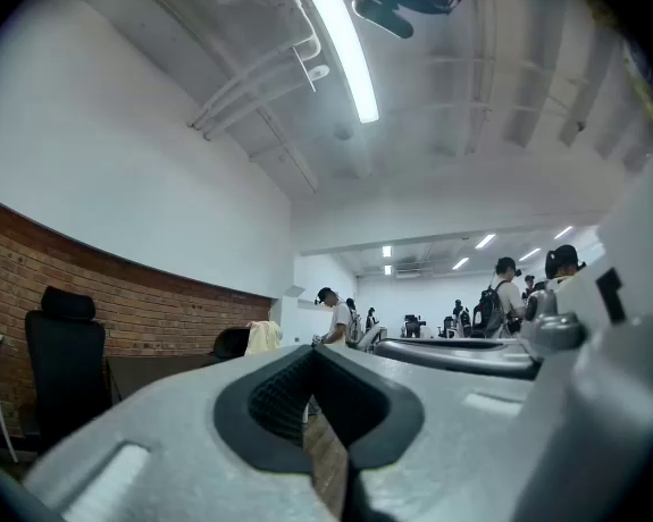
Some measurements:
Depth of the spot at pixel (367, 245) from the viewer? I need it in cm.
Its depth is about 233.8 centimetres.
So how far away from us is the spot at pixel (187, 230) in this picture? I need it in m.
The spot at pixel (187, 230) sits about 1.174 metres away.
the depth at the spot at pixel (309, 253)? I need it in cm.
It's roughly 264.3 centimetres from the lens.
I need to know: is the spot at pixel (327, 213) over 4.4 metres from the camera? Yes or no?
no
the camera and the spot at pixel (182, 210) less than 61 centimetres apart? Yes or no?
no
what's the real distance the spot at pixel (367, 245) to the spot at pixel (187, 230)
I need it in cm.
Estimated: 208.4 centimetres.
